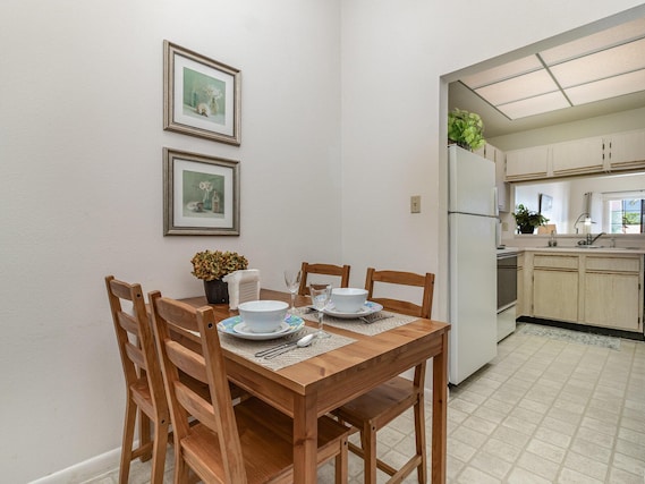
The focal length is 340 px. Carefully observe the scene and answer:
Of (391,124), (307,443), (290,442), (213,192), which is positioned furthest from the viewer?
(391,124)

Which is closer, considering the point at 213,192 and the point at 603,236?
the point at 213,192

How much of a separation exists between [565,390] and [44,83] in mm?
3401

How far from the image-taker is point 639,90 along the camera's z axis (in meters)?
3.20

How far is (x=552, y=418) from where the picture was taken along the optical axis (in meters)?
2.01

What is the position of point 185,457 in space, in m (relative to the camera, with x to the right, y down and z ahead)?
(-0.42, 0.65, 1.00)

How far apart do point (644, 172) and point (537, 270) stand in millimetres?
1529

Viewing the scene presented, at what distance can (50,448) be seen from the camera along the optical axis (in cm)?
134

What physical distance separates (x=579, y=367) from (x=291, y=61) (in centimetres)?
320

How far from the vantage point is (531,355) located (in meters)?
3.04

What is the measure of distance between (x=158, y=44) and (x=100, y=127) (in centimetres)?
53

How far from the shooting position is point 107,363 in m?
1.48

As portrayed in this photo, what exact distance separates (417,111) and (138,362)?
2.10m

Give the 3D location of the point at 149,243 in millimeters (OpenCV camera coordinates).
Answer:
(-845, 5, 1598)

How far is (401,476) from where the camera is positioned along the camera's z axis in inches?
50.3

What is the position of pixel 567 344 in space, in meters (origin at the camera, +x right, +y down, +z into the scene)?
(2.36, 0.99, 3.36)

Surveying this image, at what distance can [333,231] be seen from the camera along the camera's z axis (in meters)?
2.59

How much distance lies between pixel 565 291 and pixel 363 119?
10.0 ft

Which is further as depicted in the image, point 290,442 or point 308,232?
point 308,232

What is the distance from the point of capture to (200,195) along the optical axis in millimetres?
1772

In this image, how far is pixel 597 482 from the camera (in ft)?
4.91

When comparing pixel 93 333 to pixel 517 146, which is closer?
pixel 93 333

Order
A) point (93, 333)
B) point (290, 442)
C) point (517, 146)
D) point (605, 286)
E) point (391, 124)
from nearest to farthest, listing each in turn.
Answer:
1. point (290, 442)
2. point (93, 333)
3. point (391, 124)
4. point (605, 286)
5. point (517, 146)
